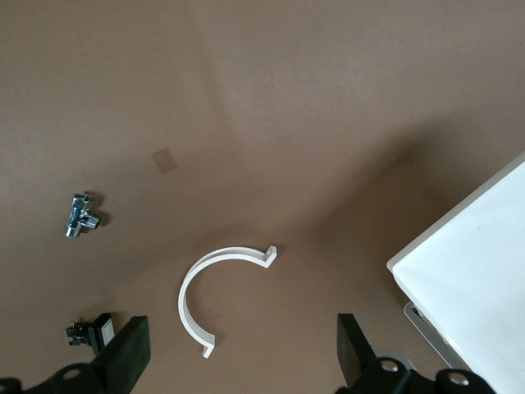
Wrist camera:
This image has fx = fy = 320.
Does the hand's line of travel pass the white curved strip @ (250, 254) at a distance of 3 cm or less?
No

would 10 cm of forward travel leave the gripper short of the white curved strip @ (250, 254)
Yes

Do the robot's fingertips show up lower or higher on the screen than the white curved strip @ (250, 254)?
Lower

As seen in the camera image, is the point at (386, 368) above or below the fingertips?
Below

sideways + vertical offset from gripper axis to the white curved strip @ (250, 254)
Left by 1.1 cm, down by 4.0 cm

